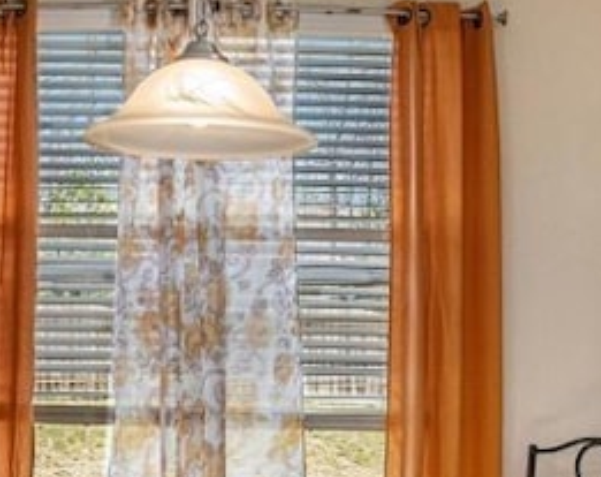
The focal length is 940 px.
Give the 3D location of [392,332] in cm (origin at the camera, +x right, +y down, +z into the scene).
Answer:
(32, 34, 335)

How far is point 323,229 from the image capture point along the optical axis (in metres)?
3.47

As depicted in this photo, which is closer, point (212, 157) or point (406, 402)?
point (212, 157)

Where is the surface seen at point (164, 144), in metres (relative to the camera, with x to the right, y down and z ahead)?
(-0.31, -0.21, 2.12)

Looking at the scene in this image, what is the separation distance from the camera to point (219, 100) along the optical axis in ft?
6.16

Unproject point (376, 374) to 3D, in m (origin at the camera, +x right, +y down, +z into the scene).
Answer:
(0.27, 0.50, 3.47)

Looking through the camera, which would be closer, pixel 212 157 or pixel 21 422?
pixel 212 157

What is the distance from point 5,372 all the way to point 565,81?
227cm

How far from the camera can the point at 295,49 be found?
346 cm

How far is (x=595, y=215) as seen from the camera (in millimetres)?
3561

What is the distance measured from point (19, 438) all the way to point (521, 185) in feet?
6.61

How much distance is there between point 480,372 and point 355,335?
456 millimetres

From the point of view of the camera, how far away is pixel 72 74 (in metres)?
3.38

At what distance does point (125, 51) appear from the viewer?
3.32m

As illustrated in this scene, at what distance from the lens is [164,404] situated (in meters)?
3.21

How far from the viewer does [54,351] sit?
334 cm

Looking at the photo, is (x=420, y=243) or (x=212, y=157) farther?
(x=420, y=243)

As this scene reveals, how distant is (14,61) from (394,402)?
179 cm

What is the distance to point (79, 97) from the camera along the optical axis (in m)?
3.39

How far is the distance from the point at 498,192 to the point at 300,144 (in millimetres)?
1528

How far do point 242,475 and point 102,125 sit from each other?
169 cm
